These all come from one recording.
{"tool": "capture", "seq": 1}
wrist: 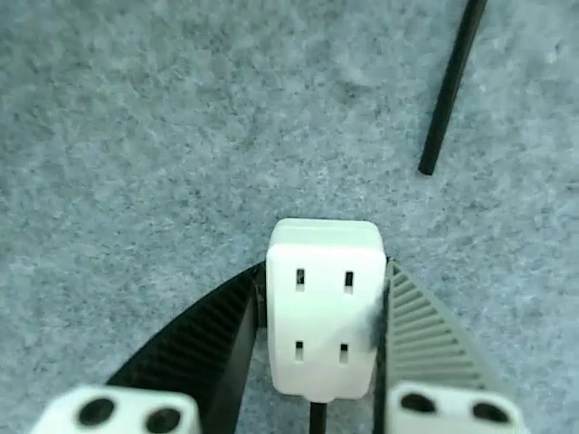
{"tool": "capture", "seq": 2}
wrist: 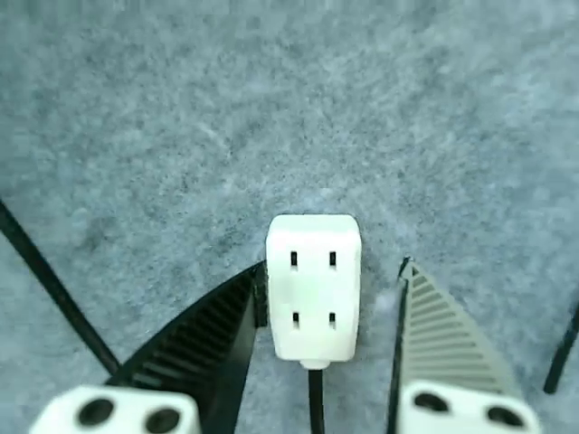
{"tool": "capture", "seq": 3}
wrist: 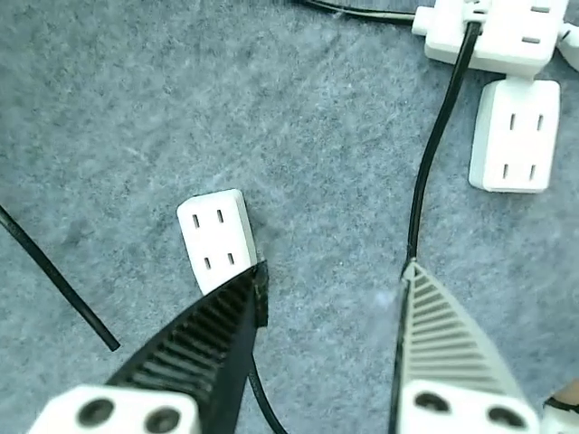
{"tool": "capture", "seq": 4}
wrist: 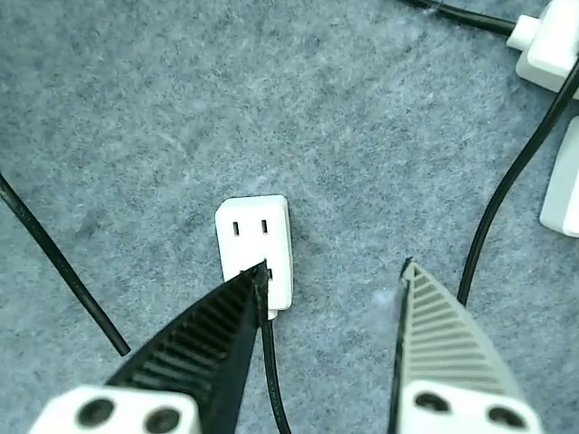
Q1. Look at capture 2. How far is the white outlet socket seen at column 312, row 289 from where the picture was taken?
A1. approximately 5.2 inches

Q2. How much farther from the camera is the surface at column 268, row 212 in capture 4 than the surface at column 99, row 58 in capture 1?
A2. 2.7 inches

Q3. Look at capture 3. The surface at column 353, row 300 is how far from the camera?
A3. approximately 8.8 inches

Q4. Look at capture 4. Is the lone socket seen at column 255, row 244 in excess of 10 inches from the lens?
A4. no

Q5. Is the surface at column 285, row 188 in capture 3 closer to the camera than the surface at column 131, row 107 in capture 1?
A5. no

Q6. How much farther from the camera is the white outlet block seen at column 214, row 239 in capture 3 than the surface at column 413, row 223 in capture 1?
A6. 3.3 inches

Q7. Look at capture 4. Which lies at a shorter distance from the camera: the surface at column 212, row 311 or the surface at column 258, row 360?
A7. the surface at column 212, row 311

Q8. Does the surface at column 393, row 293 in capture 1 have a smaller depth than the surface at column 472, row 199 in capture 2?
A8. yes

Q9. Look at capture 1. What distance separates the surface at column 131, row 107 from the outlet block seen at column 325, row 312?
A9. approximately 2.9 inches

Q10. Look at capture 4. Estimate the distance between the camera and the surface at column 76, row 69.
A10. approximately 6.8 inches

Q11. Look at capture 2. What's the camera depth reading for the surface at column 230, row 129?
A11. approximately 5.2 inches

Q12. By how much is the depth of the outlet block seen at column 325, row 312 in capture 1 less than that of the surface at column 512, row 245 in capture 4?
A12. 3.3 inches

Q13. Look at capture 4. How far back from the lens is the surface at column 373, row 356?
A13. approximately 8.2 inches

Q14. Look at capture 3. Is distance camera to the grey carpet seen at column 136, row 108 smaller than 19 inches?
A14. yes

